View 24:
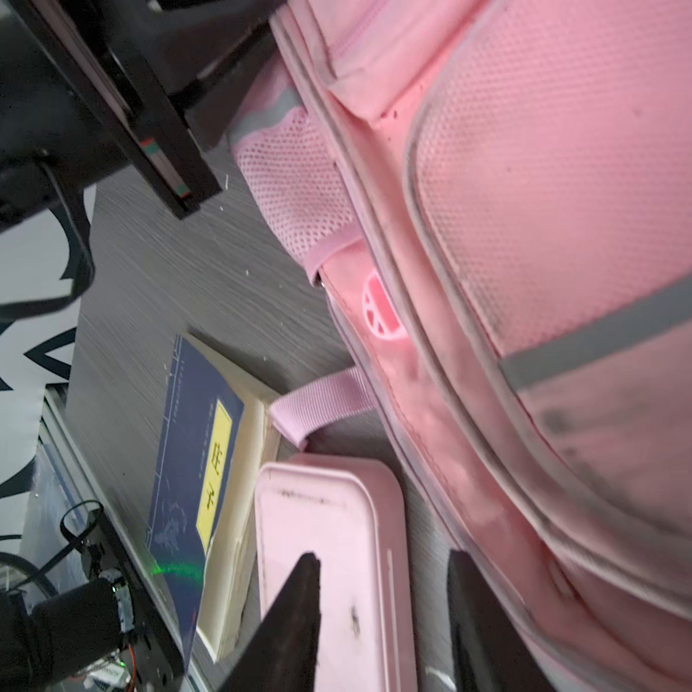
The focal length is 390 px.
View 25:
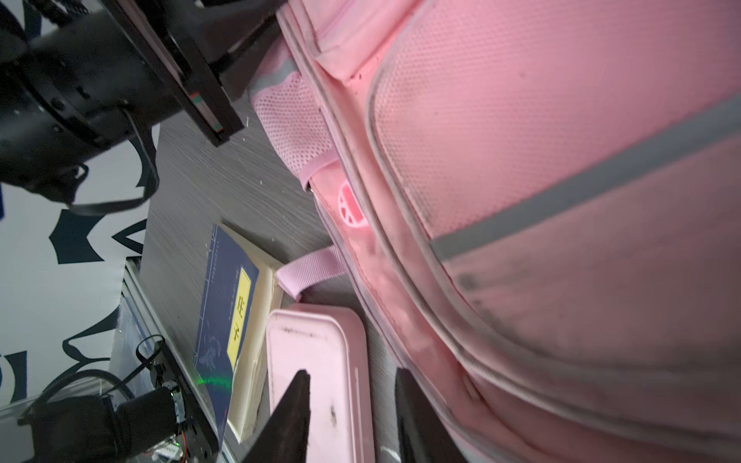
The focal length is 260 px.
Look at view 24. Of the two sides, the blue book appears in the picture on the left.
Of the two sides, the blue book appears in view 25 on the left.
